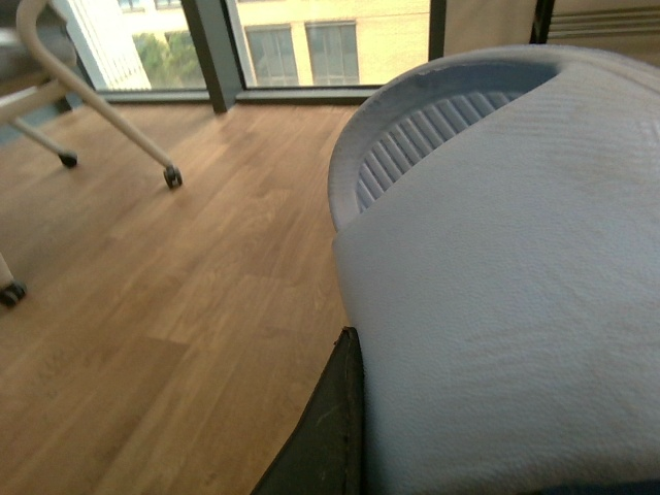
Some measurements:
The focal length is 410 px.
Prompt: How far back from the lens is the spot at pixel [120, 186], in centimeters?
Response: 127.0 cm.

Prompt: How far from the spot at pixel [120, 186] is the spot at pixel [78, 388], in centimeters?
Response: 74.4 cm.

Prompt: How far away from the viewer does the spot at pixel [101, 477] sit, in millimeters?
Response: 594 mm.

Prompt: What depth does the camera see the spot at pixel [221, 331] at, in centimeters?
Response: 76.5 cm.

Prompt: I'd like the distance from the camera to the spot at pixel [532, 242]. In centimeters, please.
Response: 7.1 cm.

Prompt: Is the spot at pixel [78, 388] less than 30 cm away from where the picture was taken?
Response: No.

